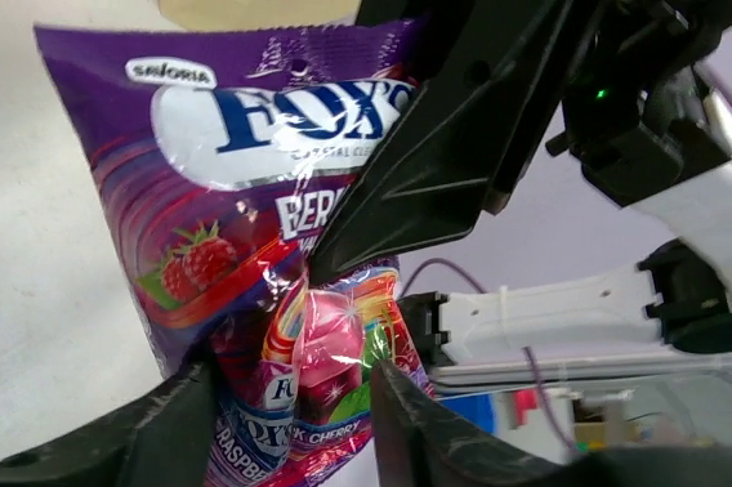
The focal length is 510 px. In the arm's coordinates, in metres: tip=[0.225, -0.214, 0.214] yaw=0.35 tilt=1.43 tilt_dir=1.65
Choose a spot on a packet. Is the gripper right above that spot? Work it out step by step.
Packet: at (226, 141)
Spot straight below the gripper: (291, 369)
Error right in the image: about -0.045 m
Error up in the image: about 0.048 m
Image right, in the arm's axes = (cos(yaw), sin(yaw)) = (cos(0.35), sin(0.35)) = (0.939, 0.343)
Image up, in the arm's axes = (-sin(yaw), cos(yaw)) = (-0.343, 0.939)
Move = error right * image right + error up * image up = -0.045 * (0.939, 0.343) + 0.048 * (-0.343, 0.939) = (-0.059, 0.030) m
New position = tip + move = (0.225, -0.214) + (-0.059, 0.030) = (0.166, -0.184) m
Distance to move = sqrt((-0.059)^2 + 0.030^2) = 0.066 m
Lined up (within 0.02 m)? 0.066 >= 0.02, so no
